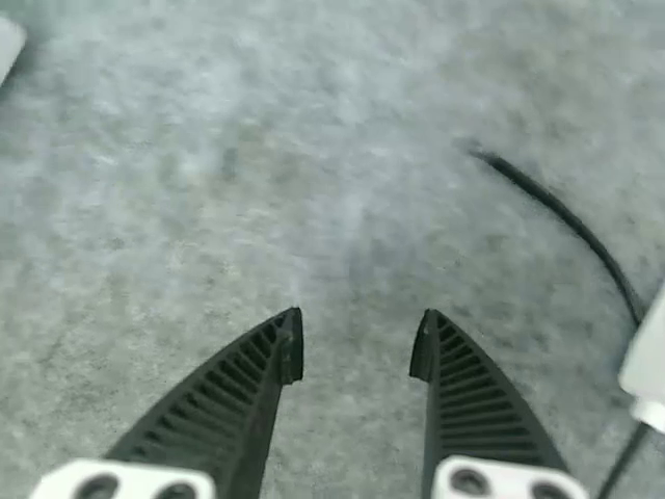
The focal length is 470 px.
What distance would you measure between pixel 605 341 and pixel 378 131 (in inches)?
4.52

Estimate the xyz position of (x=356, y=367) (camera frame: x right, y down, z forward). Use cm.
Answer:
(1.0, 4.3, 16.7)

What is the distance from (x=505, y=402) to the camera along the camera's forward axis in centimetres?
9.6

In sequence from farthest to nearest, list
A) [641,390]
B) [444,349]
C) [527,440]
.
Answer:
[641,390], [444,349], [527,440]

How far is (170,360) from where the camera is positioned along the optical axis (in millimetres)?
160

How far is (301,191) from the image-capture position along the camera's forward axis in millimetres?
168

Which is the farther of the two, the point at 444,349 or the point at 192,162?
the point at 192,162

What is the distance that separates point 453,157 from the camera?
0.174 m

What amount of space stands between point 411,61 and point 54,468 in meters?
0.186

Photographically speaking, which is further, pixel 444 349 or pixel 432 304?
pixel 432 304

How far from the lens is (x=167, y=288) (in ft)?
0.529

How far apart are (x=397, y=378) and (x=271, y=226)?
2.77 inches

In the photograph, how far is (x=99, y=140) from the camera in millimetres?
162

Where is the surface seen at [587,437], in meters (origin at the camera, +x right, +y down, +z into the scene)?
(0.096, 0.071, 0.174)

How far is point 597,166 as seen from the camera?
0.180 meters

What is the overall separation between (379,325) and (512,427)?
0.082 m

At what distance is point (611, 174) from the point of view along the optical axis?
18.0cm

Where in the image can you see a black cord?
[561, 212]
